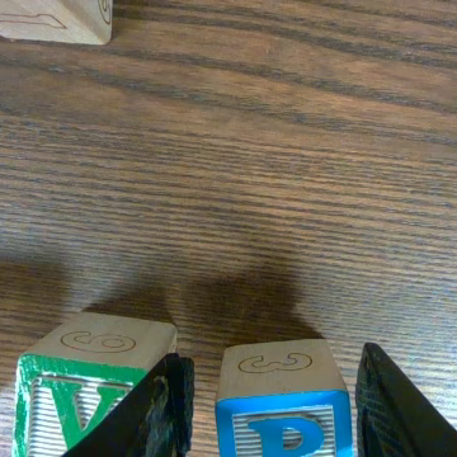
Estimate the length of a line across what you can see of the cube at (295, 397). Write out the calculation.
Physical size: about 2.9 cm
Endpoints: (217, 397), (348, 397)
Size in pixels = 348 - 217 = 131 px
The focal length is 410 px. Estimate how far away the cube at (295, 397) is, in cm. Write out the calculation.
Depth = focal length * physical size / size in pixels = 410 * 2.9 / 131 = 9.1 cm
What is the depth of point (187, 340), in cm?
12.1
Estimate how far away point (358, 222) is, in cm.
11.7
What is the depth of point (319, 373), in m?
0.099
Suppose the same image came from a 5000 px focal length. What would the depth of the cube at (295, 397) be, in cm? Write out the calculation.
Depth = focal length * physical size / size in pixels = 5000 * 2.9 / 131 = 110.7 cm
